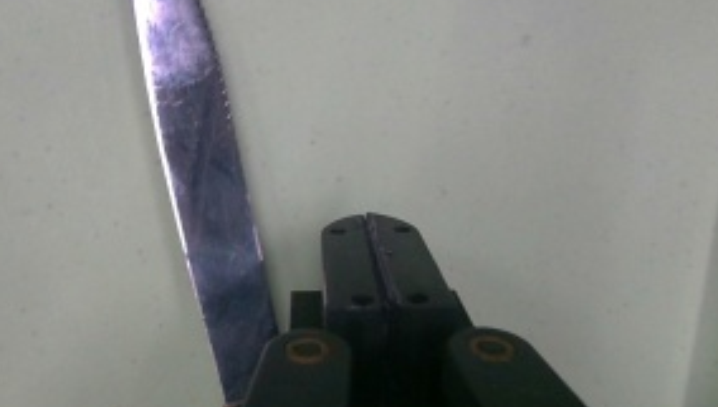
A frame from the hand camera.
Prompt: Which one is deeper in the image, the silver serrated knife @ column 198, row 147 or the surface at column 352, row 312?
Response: Seen from the camera, of the surface at column 352, row 312 and the silver serrated knife @ column 198, row 147 the further one is the silver serrated knife @ column 198, row 147.

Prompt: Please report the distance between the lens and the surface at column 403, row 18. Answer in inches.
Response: The depth of the surface at column 403, row 18 is 5.3 in.

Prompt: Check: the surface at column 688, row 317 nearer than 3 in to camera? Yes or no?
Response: no

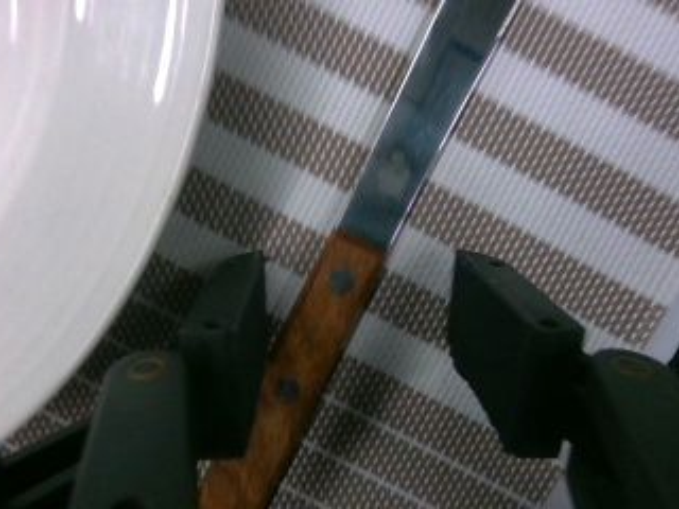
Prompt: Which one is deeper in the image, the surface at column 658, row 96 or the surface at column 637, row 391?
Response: Seen from the camera, of the surface at column 637, row 391 and the surface at column 658, row 96 the further one is the surface at column 658, row 96.

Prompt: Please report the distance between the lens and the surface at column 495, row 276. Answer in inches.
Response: The depth of the surface at column 495, row 276 is 3.4 in.

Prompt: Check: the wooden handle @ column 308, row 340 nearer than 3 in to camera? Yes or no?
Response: no

